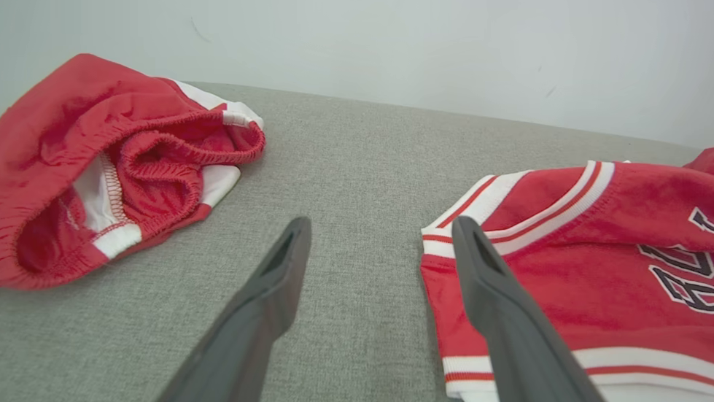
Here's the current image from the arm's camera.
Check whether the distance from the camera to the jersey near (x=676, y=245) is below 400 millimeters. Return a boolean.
true

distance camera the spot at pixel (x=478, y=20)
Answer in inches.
about 19.2 inches

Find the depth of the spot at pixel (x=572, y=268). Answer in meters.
about 0.190 meters

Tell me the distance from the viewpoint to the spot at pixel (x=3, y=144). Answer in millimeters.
about 168 millimeters

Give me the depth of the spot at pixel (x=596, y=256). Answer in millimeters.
about 195 millimeters

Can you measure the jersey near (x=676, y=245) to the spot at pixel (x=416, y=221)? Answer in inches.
about 5.9 inches

